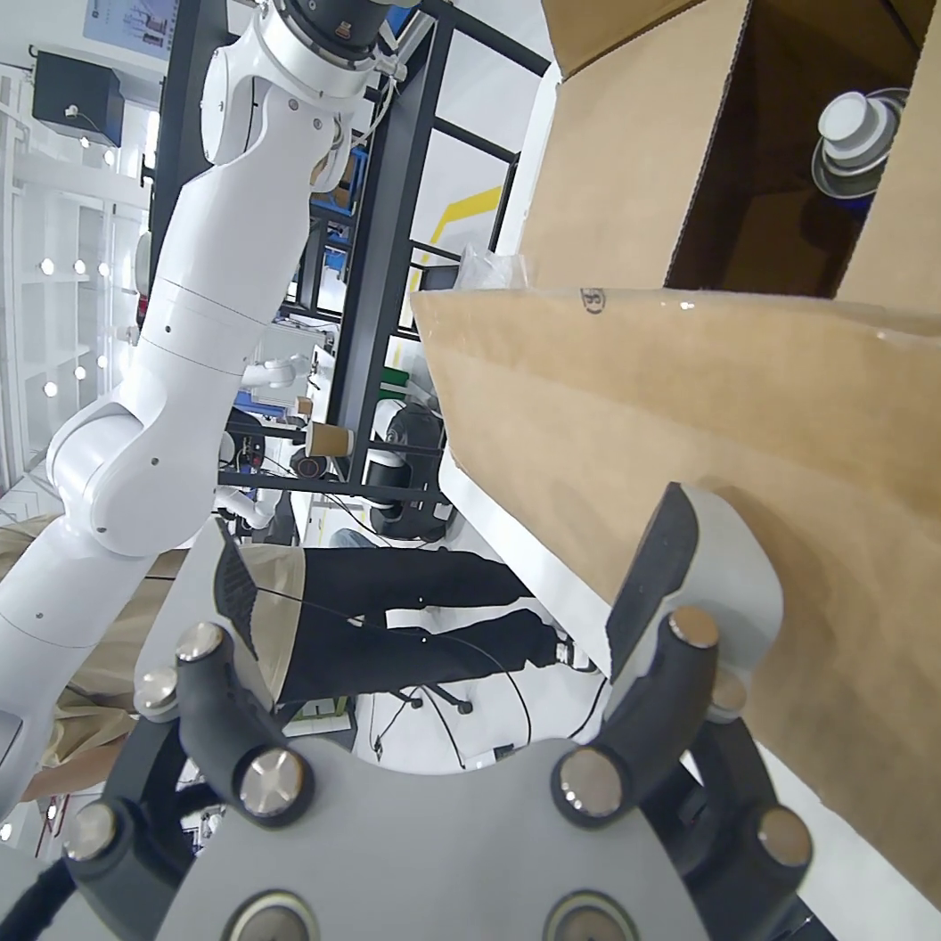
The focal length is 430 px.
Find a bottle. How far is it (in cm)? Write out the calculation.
Location: (855, 141)
Edges: (834, 198), (868, 94)
Size in the image = sqrt((868 - 834)**2 + (198 - 94)**2) = 109 px
Physical size ~ 3.6 cm
Depth = focal length * physical size / size in the image = 430 * 3.6 / 109 = 14.2 cm
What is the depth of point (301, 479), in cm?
78.2
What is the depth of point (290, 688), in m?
0.81
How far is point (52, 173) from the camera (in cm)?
328.2
